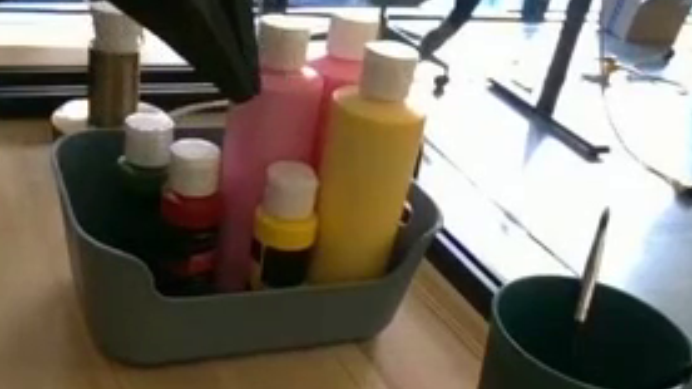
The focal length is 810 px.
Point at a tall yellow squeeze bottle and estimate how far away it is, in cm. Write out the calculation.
Pixel: (369, 166)
Edge pixels: (350, 278), (389, 41)
Apparent size = sqrt((389 - 350)^2 + (278 - 41)^2) = 240 px
True size ≈ 12.7 cm
Distance from the camera = focal length * true size / apparent size = 810 * 12.7 / 240 = 42.9 cm
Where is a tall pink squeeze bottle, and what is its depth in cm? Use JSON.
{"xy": [274, 154], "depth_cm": 43.6}
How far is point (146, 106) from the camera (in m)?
0.703
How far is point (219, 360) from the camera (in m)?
0.453
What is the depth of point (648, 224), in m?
2.610
